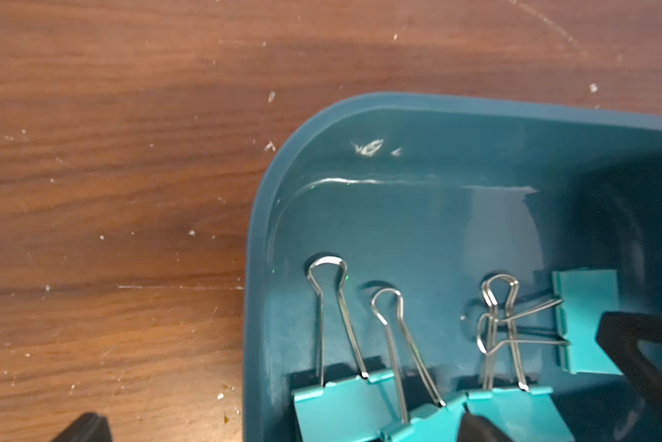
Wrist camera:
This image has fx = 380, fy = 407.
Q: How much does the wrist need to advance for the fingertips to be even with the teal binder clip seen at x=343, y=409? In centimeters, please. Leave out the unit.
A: 5.3
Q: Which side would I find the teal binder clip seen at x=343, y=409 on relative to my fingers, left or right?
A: right
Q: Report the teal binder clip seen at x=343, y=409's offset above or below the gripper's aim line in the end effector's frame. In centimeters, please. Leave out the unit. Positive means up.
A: -7.0
